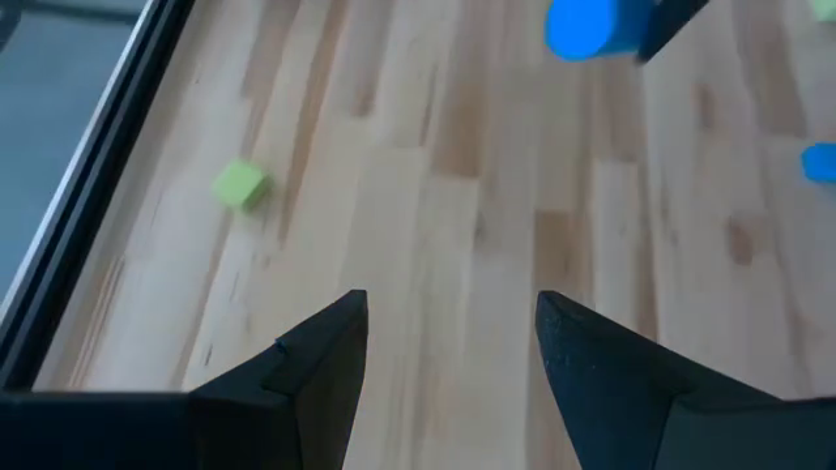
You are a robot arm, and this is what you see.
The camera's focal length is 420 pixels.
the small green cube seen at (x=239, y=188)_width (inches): 1.3
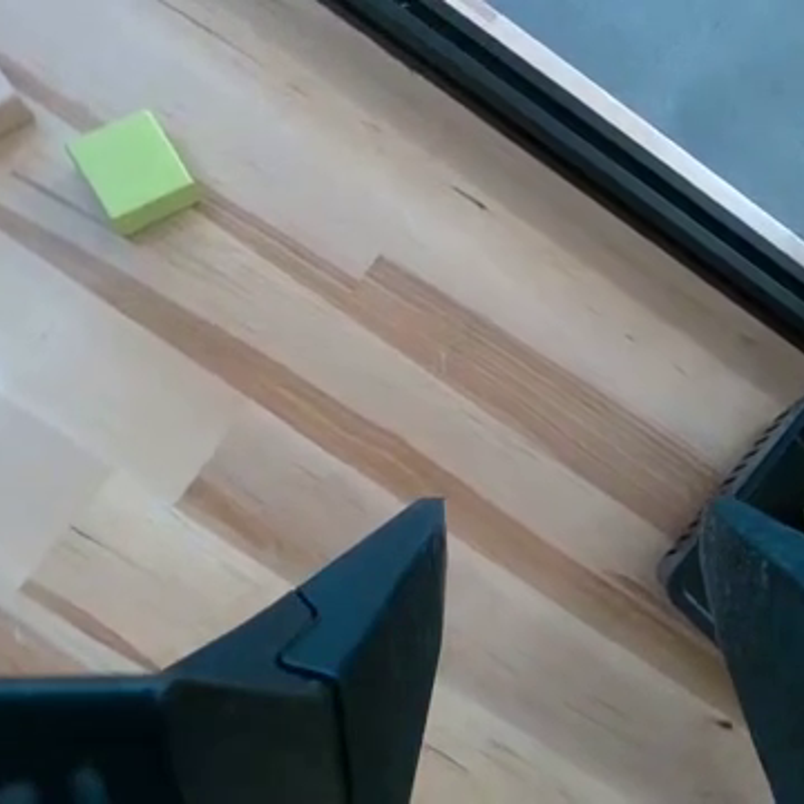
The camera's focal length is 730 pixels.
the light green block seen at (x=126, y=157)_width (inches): 1.2
